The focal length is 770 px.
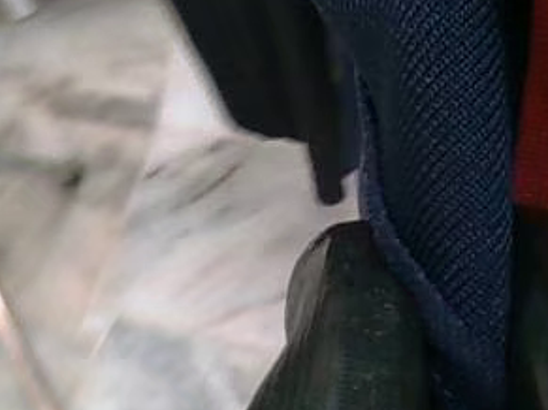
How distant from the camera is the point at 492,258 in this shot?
0.224 ft

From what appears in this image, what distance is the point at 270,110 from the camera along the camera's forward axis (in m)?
0.73

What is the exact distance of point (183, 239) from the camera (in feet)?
3.35

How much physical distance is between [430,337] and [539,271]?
1.2 cm

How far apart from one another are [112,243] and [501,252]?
100.2 centimetres

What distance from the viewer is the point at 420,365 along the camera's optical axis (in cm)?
6.4

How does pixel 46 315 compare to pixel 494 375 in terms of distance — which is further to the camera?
pixel 46 315

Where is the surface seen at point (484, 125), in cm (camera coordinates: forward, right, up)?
(7.0, 2.0, 0.8)

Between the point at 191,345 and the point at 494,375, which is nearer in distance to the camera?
the point at 494,375

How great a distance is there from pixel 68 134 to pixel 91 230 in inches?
7.87

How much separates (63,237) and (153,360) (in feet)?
0.80

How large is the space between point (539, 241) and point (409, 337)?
0.02 meters

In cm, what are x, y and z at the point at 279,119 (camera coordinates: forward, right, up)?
(73.8, 0.7, 8.2)

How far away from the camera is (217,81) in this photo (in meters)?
0.76

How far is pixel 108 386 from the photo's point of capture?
3.005 ft

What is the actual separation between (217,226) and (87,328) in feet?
0.66

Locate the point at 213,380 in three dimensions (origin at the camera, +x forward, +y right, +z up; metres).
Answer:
(0.887, -0.066, -0.200)

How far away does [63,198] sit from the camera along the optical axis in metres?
1.11

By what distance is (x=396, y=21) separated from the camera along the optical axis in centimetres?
7.1

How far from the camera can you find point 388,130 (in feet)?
0.24
